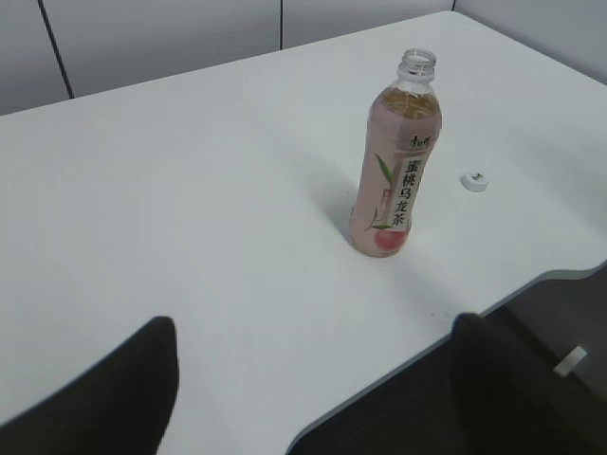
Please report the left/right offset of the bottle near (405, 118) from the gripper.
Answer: 2.6 inches right
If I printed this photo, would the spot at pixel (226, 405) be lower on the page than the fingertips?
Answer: yes
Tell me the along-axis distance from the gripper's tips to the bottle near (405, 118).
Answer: approximately 8.9 inches
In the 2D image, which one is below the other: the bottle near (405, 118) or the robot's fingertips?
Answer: the robot's fingertips
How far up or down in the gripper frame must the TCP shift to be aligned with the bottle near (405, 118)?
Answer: 0.8 inches up
